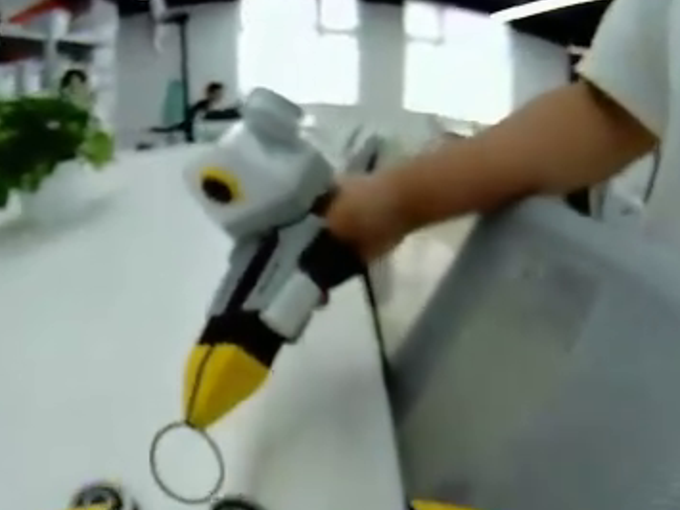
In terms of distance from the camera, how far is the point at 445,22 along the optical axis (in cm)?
473.8

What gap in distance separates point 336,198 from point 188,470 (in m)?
0.20

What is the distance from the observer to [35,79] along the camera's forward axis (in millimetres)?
2525

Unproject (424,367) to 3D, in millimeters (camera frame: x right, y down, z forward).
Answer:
(74, 92, 335)

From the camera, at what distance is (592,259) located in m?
0.23

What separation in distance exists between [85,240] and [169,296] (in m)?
0.29

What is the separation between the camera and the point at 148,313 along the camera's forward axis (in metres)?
0.40

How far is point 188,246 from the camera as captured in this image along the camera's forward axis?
0.59m

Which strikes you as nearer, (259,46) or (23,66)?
(23,66)

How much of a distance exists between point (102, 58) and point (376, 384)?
15.325 feet

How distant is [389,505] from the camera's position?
0.22m

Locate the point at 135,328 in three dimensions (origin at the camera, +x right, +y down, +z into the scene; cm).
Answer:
(-20.8, 7.2, 37.4)

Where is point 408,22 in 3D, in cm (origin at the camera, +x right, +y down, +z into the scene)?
(104.6, -307.0, 473.5)

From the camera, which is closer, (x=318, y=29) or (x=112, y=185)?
(x=112, y=185)

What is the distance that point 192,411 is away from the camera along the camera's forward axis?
0.625 ft

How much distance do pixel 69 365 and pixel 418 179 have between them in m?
0.34

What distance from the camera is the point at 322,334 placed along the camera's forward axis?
40.0 cm

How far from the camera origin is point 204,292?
0.46 meters

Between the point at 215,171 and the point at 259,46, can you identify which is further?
the point at 259,46

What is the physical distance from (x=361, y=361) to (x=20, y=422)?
0.30 m

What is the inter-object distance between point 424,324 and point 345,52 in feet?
16.98

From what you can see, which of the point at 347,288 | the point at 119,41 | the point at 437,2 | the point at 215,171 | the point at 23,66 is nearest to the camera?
the point at 215,171

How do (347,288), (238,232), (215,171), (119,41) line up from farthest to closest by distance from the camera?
(119,41)
(347,288)
(238,232)
(215,171)
